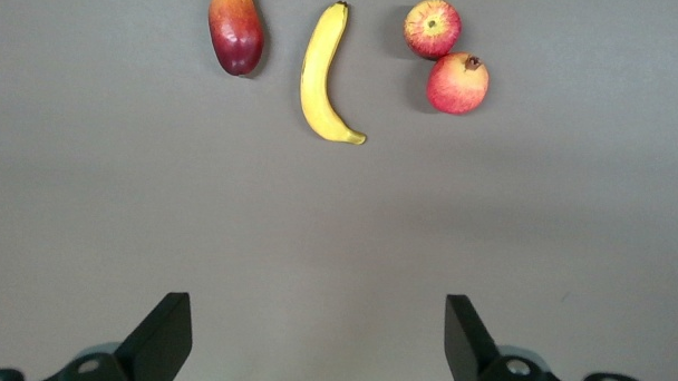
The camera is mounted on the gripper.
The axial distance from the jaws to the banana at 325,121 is 42.9 cm.
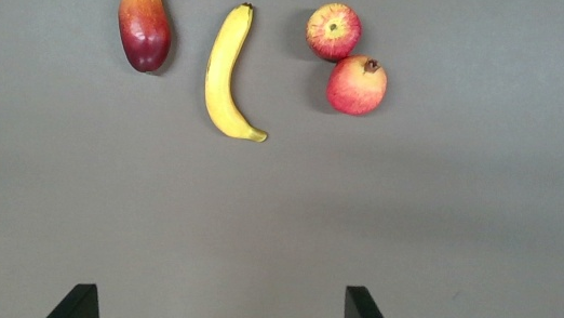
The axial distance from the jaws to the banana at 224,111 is 42.9 cm.
